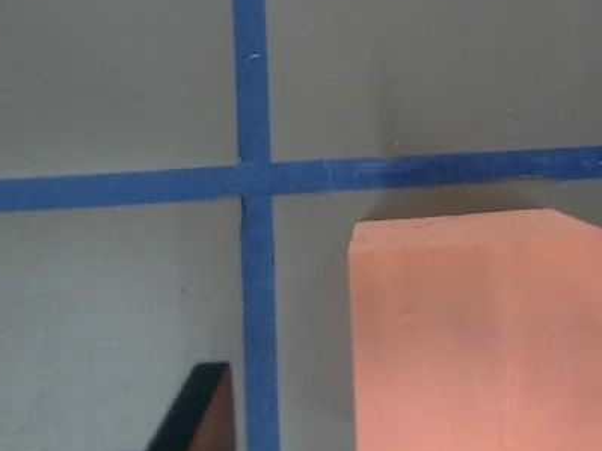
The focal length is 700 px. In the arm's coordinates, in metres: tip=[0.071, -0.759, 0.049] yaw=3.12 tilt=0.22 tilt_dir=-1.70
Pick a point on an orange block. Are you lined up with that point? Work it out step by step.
Orange block: pixel (488, 377)
Going straight down, the gripper lands at: (441, 374)
Offset right in the picture ≈ 0.010 m
Offset up in the picture ≈ 0.001 m
Picture right, in the arm's axes = (cos(yaw), sin(yaw)) = (cos(3.12), sin(3.12)) = (-1.000, 0.022)
Picture up, in the arm's axes = (-sin(yaw), cos(yaw)) = (-0.022, -1.000)
Move = offset right × picture right + offset up × picture up = 0.010 × (-1.000, 0.022) + 0.001 × (-0.022, -1.000) = (-0.010, -0.001) m
New position = tip + move = (0.071, -0.759) + (-0.010, -0.001) = (0.061, -0.760) m
Length of the move = √((-0.010)² + (-0.001)²) = 0.010 m
Lined up (within 0.02 m)? 0.010 < 0.02, so yes
